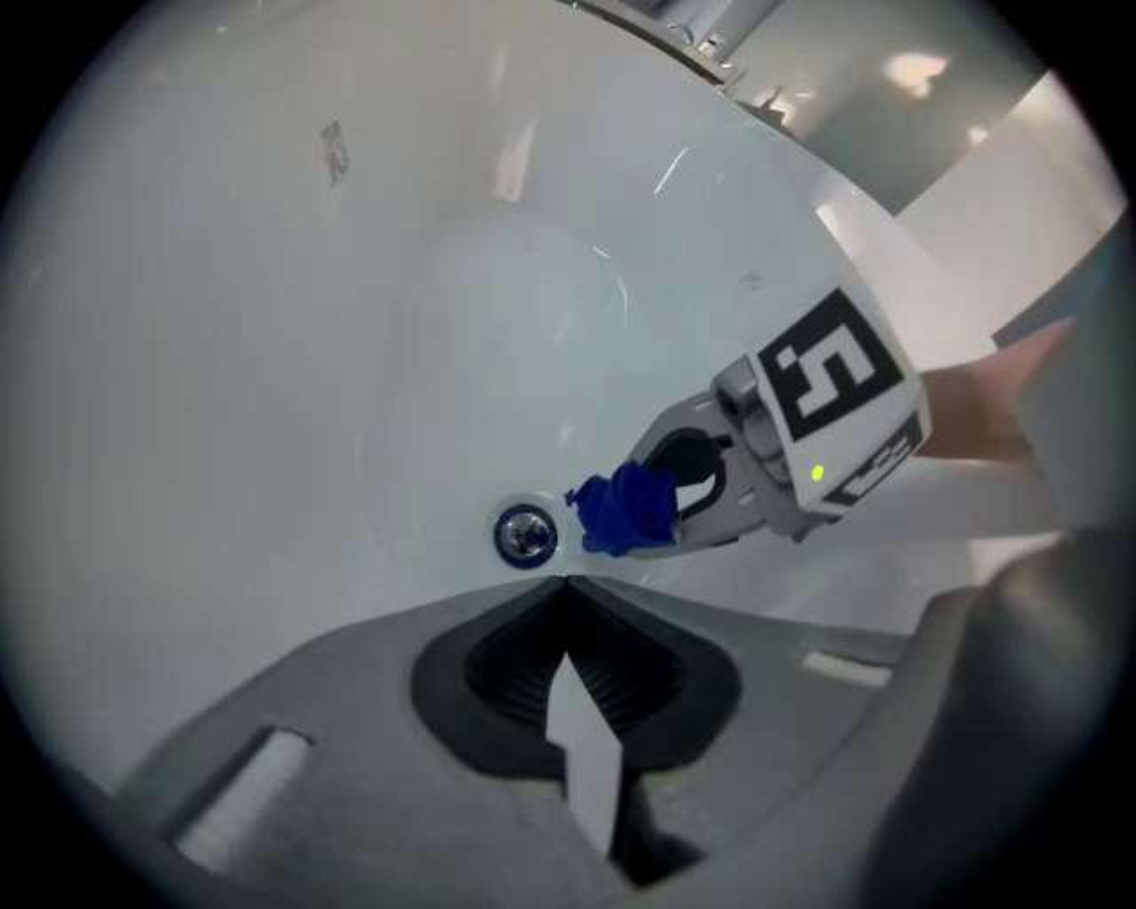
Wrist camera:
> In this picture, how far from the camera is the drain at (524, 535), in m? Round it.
0.24 m
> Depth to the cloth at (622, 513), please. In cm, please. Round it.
15 cm
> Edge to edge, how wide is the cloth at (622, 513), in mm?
66 mm
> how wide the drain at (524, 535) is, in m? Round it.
0.06 m
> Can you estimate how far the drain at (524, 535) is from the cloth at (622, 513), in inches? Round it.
5 in
